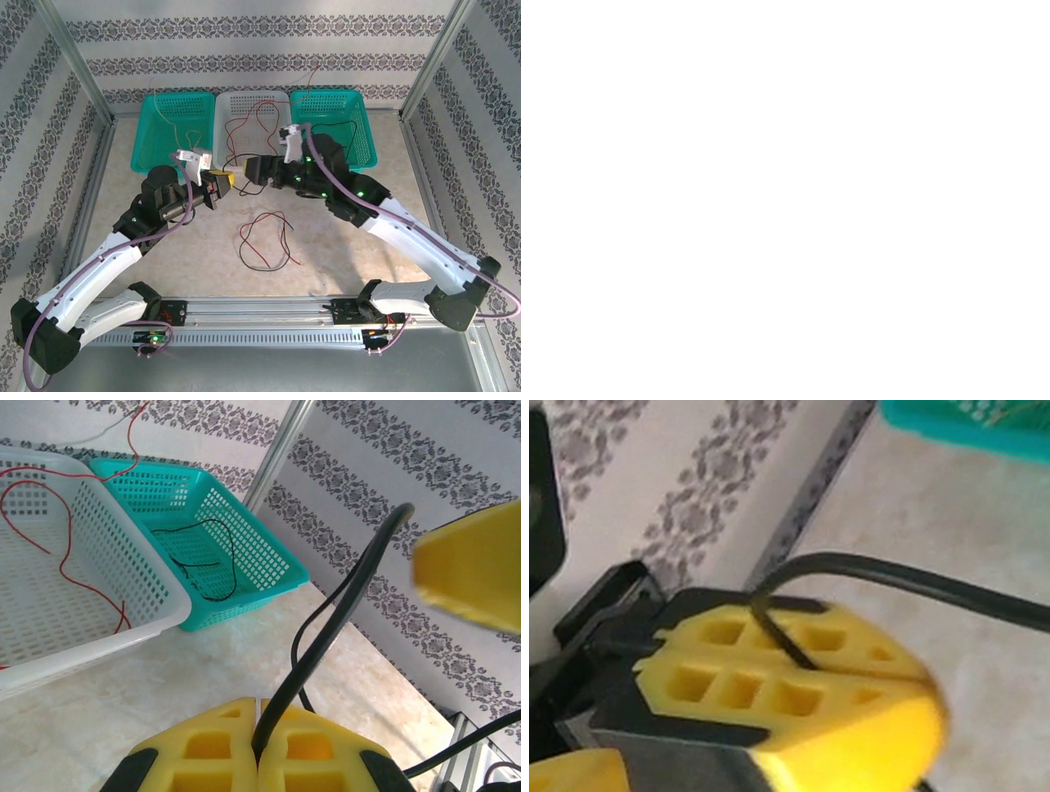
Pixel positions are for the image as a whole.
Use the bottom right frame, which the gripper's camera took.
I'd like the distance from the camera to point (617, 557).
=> ~73.4 cm.
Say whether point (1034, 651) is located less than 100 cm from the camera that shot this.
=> Yes.
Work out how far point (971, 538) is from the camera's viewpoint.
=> ~58.5 cm.
